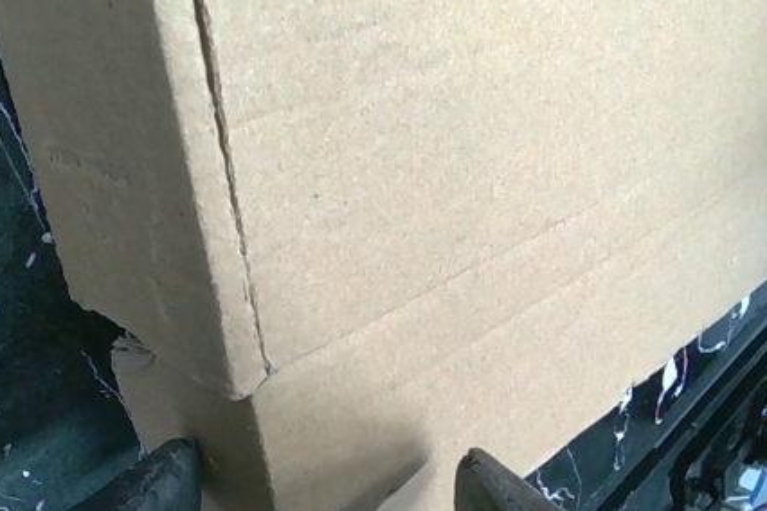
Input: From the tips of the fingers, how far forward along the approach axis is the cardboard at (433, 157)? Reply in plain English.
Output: The axial distance from the jaws to the cardboard at (433, 157) is 1 in.
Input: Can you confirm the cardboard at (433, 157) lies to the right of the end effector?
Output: yes
